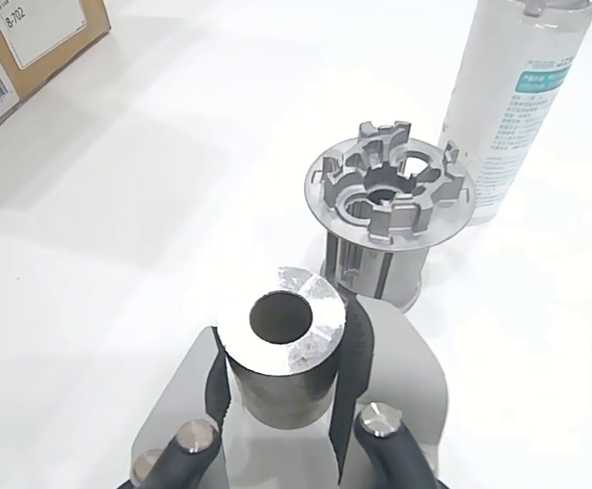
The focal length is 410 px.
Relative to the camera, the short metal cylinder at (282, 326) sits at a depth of 5 inches.
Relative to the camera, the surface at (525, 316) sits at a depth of 7 inches.
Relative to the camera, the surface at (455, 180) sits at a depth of 5 inches.
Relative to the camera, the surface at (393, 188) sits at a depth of 6 inches.
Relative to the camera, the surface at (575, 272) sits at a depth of 7 inches.
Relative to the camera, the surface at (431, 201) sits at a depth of 5 inches.
